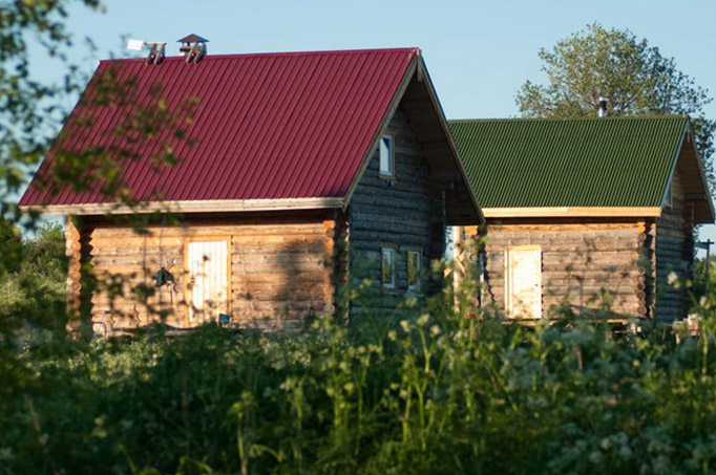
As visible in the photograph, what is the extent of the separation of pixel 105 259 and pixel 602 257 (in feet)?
45.3

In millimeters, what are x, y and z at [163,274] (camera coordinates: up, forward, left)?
(-730, 25875, 3870)

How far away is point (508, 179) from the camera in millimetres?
34845

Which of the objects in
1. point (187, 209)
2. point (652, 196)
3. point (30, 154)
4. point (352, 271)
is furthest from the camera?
point (652, 196)

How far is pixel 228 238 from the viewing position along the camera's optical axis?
2630 cm

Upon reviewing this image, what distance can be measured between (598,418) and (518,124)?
98.0ft

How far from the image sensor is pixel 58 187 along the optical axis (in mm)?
7213

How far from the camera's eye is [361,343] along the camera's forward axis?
11135 millimetres

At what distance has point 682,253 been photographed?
38.5 metres

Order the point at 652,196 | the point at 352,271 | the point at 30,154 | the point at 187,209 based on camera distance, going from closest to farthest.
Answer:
the point at 30,154, the point at 352,271, the point at 187,209, the point at 652,196

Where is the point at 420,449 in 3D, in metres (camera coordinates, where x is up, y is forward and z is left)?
(-1.45, 8.89, -0.43)

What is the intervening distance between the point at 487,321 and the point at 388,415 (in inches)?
48.1

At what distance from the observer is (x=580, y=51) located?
59722mm

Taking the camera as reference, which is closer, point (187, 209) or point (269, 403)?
point (269, 403)

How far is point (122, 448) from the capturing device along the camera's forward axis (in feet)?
27.6

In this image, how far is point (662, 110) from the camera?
2343 inches

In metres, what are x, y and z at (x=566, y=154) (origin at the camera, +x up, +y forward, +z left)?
(2.28, 35.98, -5.72)

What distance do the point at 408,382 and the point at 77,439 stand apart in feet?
7.88

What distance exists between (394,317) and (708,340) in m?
2.54

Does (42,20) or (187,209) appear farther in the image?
(187,209)

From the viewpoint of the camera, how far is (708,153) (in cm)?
5938

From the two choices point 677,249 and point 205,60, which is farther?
point 677,249

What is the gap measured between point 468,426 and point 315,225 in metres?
16.8
